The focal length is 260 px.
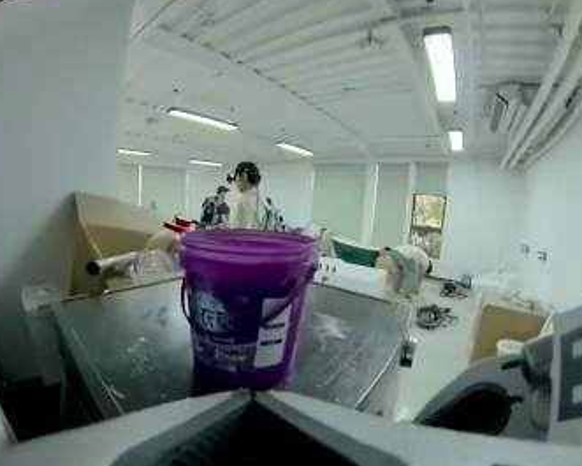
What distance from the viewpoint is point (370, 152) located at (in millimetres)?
5575

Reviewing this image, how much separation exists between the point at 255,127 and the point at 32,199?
431.5 cm

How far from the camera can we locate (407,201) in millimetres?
5489

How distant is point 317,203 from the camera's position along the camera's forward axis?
6.151m

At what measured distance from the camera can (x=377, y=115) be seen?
3.967 metres

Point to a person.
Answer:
(243, 190)

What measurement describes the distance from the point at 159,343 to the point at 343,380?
0.256 metres

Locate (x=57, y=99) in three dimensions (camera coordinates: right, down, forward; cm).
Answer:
(-110.7, -69.9, 94.3)

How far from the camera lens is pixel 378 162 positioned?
18.666ft

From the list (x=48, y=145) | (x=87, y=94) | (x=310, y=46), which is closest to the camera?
(x=48, y=145)

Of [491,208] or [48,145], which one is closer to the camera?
[48,145]

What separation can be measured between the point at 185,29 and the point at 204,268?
2.603 meters

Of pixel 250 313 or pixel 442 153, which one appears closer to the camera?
pixel 250 313

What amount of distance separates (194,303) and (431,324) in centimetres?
352.6

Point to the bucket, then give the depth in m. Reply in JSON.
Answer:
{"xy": [247, 303], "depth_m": 0.246}

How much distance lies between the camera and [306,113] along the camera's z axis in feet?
12.963

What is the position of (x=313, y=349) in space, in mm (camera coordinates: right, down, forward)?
(36, 168, 366)

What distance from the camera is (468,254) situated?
15.935 feet

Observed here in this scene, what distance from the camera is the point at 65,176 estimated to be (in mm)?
1046
